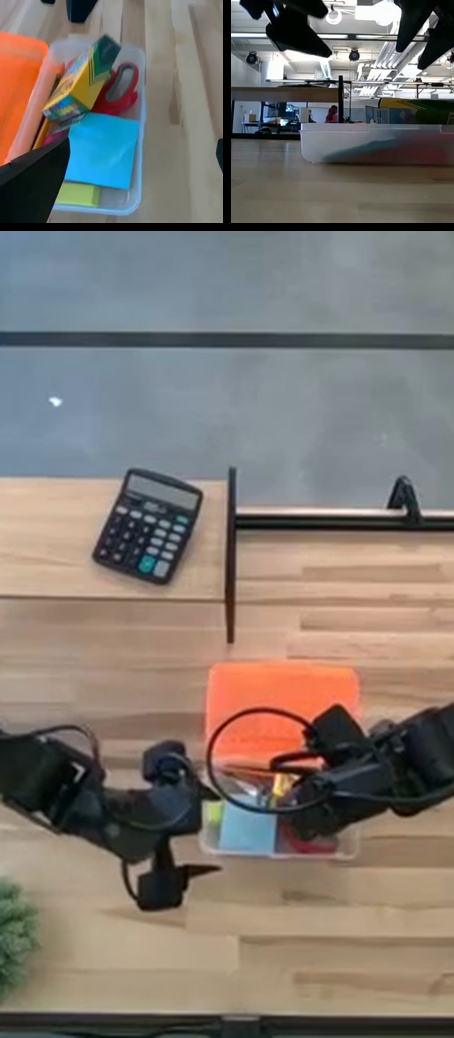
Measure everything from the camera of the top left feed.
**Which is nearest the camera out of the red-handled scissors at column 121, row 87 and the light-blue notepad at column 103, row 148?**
Going with the light-blue notepad.

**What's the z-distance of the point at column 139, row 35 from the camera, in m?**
Estimated at 0.356 metres.

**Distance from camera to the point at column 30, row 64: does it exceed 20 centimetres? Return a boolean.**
true

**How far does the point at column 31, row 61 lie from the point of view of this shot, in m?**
Estimated at 0.319 metres.

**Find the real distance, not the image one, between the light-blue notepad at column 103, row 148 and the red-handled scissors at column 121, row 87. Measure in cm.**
Straight line: 8.4 centimetres.

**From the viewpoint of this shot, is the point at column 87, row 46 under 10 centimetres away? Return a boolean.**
false

